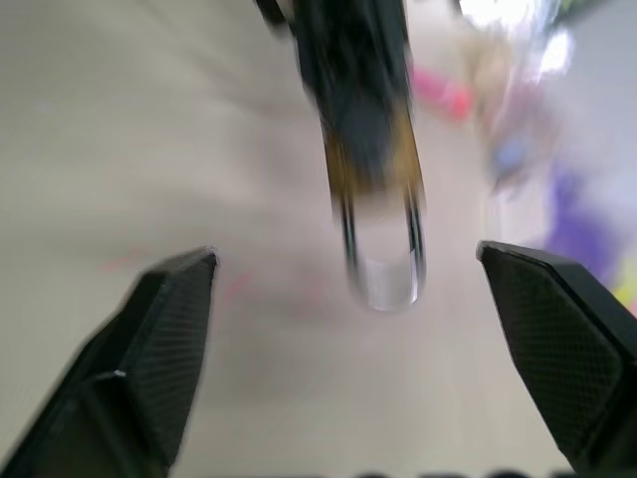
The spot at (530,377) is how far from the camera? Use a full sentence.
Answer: Seen from the camera, the spot at (530,377) lies at a depth of 8.1 cm.
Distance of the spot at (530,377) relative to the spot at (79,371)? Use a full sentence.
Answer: The spot at (530,377) lies at a distance from the spot at (79,371) of about 8.4 cm.
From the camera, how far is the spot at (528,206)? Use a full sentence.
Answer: The spot at (528,206) is at a depth of 37.4 cm.
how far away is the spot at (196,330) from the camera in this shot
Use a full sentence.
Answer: The depth of the spot at (196,330) is 8.3 cm.
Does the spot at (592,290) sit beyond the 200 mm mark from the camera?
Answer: no
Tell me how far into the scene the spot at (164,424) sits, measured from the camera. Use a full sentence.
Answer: Measured from the camera, the spot at (164,424) is 6.7 cm away.
